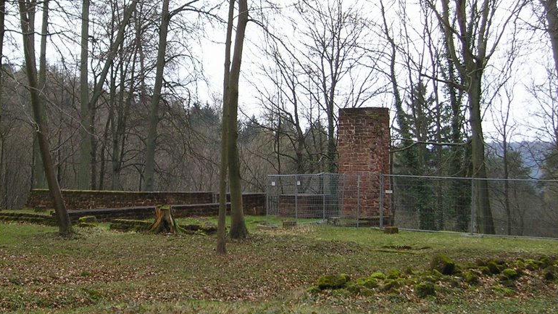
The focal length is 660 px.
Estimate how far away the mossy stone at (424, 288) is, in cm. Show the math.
Opposite edges: (414, 289), (436, 289)
Physical size ≈ 28.8 cm
Apparent size = 436 - 414 = 22 px
Depth = focal length * physical size / apparent size = 660 * 28.8 / 22 = 864.0 cm
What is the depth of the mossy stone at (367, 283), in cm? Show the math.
Opposite edges: (359, 283), (378, 283)
Physical size ≈ 27.5 cm
Apparent size = 378 - 359 = 19 px
Depth = focal length * physical size / apparent size = 660 * 27.5 / 19 = 955.3 cm
